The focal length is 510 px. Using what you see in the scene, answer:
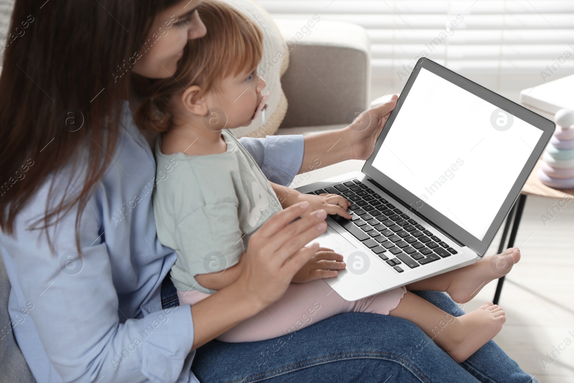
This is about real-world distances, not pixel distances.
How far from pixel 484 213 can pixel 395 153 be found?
0.24 m

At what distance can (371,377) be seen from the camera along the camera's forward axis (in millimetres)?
754

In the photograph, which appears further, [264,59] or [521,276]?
[521,276]

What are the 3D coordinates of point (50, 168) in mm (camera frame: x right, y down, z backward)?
(-282, -28, -603)

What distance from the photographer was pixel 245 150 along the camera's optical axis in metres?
0.93

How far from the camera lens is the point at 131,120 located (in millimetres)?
750

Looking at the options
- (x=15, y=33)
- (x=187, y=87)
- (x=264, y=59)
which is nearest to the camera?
(x=15, y=33)

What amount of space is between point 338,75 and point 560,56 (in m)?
1.35

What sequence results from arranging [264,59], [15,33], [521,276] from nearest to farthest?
[15,33]
[264,59]
[521,276]

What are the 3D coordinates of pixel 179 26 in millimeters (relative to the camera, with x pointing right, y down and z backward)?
(-137, -210, -643)

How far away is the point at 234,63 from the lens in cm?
77

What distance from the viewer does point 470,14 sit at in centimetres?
237

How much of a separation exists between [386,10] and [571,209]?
1202 mm

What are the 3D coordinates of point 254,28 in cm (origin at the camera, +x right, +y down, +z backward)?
(-5, -26, -80)

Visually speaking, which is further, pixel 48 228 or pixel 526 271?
pixel 526 271

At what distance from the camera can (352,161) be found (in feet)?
4.72

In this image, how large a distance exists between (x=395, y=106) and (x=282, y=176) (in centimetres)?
28

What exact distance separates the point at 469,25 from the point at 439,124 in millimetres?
1663

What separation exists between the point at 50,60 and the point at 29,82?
4 centimetres

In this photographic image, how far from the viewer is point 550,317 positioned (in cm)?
149

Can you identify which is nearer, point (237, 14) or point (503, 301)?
point (237, 14)

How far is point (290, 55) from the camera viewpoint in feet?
5.36

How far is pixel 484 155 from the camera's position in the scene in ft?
2.93
